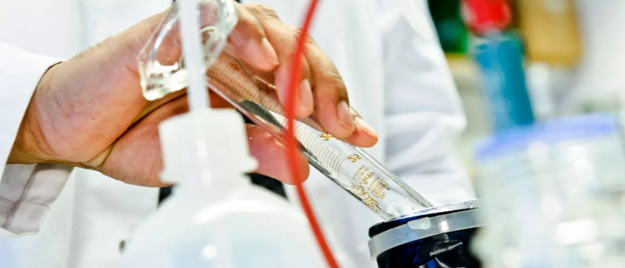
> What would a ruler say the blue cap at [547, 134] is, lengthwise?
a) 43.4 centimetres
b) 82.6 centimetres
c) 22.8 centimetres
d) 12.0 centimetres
d) 12.0 centimetres
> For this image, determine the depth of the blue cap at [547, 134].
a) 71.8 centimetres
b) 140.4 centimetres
a) 71.8 centimetres
